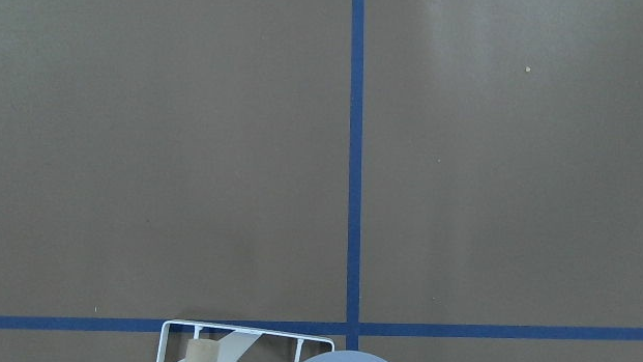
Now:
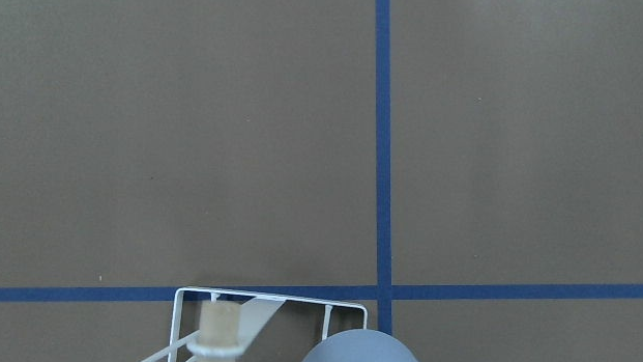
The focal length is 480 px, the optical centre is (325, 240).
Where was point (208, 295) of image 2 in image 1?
[192, 327]
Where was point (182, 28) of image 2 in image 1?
[180, 90]
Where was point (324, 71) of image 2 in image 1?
[304, 131]
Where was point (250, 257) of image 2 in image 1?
[232, 294]
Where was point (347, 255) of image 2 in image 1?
[319, 295]
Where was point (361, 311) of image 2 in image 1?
[330, 345]
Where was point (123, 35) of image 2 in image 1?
[127, 94]
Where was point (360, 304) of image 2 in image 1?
[329, 339]
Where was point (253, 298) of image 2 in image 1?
[232, 331]
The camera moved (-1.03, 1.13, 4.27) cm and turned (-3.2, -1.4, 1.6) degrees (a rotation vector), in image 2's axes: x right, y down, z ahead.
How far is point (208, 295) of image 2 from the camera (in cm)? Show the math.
Match in image 1: (192, 327)
Lens distortion: small
With the camera's turn undone = (192, 327) rotated by (3.2, 1.4, -1.6) degrees = (208, 303)
Shift in y = 303 - 295 = 8 px, too small to triangulate
Estimated depth ~ 34.1 cm
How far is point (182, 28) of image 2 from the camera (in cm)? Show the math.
Match in image 1: (180, 90)
Lens distortion: small
With the camera's turn undone = (180, 90) rotated by (3.2, 1.4, -1.6) degrees = (186, 65)
Shift in y = 65 - 28 = 37 px
Pixels from centre = 65 - 240 = -175 px
Depth = (focal length * move down - pixels from centre * move ahead) / shift = (480 * 1.13 - (-175) * 4.27) / 37 = (542.4 - (-747.25)) / 37 = 1289.65 / 37 = 34.9 cm
